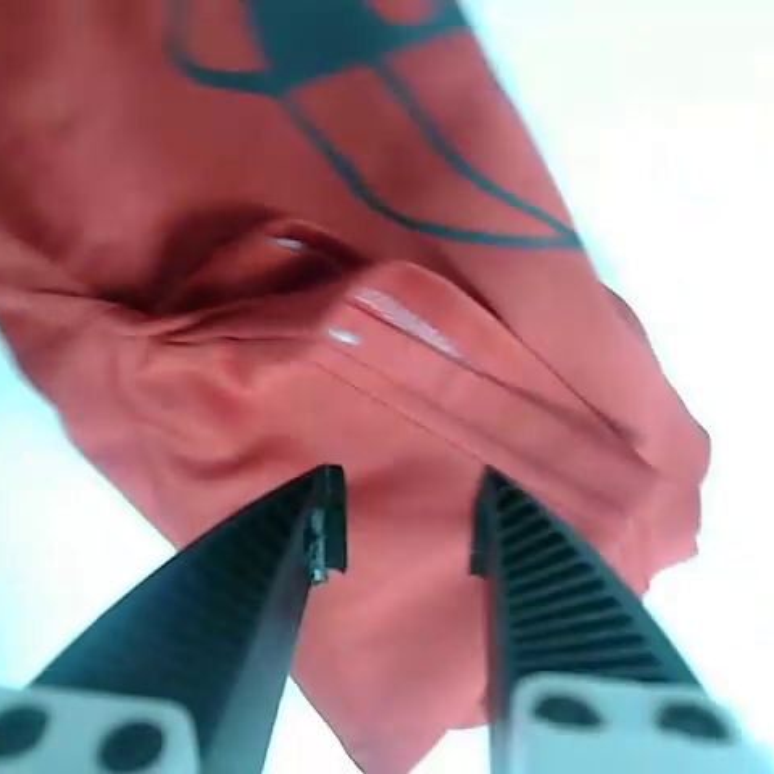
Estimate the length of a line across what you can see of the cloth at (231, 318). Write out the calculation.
Real size: about 13.2 cm
Endpoints: (87, 454), (491, 74)
Size in the image = sqrt((491 - 87)^2 + (454 - 74)^2) = 555 px
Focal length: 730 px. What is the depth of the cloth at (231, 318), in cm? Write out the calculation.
Distance = focal length * real size / size in the image = 730 * 13.2 / 555 = 17.4 cm
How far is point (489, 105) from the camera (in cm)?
17.3
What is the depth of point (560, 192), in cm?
18.1
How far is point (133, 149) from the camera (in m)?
0.16
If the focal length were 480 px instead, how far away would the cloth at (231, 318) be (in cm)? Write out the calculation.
Distance = focal length * real size / size in the image = 480 * 13.2 / 555 = 11.4 cm
